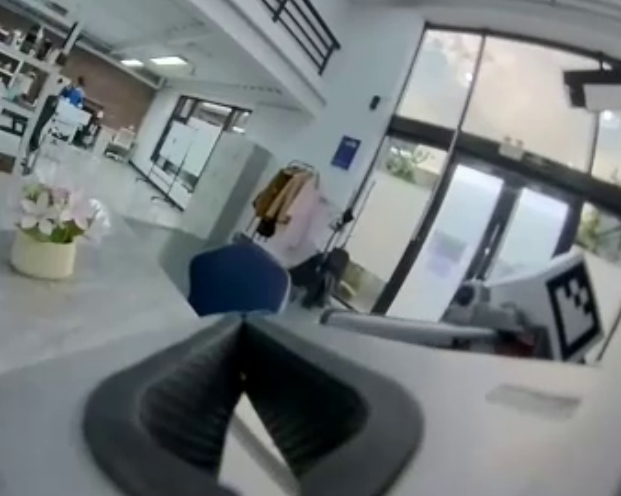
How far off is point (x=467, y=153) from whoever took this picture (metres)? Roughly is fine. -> 3.50
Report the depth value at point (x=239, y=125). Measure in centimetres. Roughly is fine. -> 480
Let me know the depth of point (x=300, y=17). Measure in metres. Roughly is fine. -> 3.19
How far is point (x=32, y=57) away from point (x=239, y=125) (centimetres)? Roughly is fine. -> 392
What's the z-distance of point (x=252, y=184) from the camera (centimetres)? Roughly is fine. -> 439
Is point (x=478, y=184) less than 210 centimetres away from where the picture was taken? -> no
